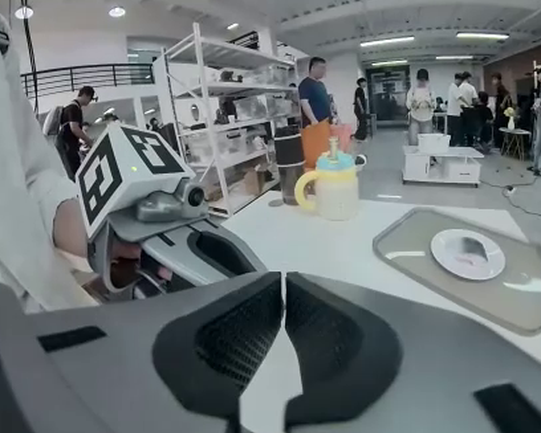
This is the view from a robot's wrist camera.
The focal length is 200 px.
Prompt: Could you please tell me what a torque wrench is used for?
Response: A torque wrench is used to tighten a bolt or nut to a specific torque.

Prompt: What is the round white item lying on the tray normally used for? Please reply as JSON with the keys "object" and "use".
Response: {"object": "plate", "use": "holding or serving food"}

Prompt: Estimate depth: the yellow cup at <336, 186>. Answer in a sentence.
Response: The distance between the camera and the yellow cup at <336, 186> comes out to 47.4 cm.

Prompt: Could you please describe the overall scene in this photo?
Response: A gripper's dark jaws reach over a white table in a large, bright indoor workspace, with a second gripper carrying a black-and-white marker cube at the left. On the table are a yellow cup with a handle, a dark cylindrical container and a tray holding a white plate. Several people and a set of white shelves are in the background.

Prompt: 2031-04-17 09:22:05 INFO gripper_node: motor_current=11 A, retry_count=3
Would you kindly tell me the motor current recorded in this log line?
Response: 11 A

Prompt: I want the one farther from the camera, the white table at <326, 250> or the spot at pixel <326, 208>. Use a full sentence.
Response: Comparing the white table at <326, 250> with the spot at pixel <326, 208>, the object at greater depth is the spot at pixel <326, 208>.

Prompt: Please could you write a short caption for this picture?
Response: Two grippers work at a white tabletop in a busy, open workspace.

